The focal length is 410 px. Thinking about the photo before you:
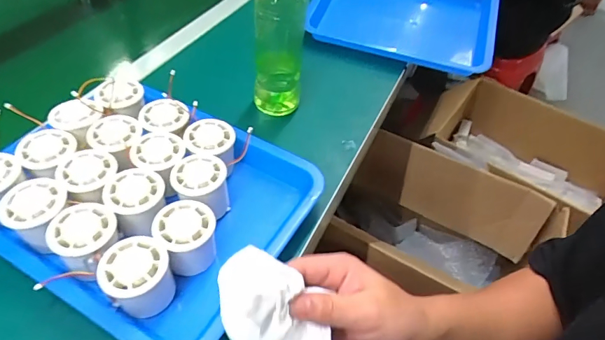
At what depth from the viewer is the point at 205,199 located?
0.42 m

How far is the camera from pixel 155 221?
38.9 centimetres

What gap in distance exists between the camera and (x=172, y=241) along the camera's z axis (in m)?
0.38

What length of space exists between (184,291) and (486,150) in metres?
1.21

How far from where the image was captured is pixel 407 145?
3.625 ft

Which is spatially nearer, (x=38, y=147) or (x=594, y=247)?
(x=594, y=247)

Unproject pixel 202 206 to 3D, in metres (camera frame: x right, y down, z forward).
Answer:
(-0.099, 0.036, 0.403)

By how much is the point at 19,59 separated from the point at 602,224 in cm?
133.1

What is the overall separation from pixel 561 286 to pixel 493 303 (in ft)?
0.26

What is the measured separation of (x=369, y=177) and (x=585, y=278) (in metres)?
0.73

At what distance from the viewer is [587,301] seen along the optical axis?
0.38 metres

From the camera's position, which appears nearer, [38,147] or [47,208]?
[47,208]

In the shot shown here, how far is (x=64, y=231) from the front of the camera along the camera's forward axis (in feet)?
1.22

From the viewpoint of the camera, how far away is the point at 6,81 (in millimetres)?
1163

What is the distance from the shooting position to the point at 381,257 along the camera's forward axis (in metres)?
0.84

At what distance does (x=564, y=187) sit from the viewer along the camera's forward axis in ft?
4.14

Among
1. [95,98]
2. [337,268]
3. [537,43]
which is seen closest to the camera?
[337,268]

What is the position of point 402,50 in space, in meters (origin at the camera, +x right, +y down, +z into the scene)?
(0.268, -0.318, 1.088)

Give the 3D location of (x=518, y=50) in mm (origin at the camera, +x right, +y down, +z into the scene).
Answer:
(716, -396, 1354)

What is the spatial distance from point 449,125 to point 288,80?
883 millimetres

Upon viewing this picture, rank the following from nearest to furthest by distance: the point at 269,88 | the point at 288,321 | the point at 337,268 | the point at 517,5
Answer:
1. the point at 288,321
2. the point at 337,268
3. the point at 269,88
4. the point at 517,5

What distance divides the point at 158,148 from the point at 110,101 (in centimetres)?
10.4

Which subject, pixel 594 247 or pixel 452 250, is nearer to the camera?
pixel 594 247
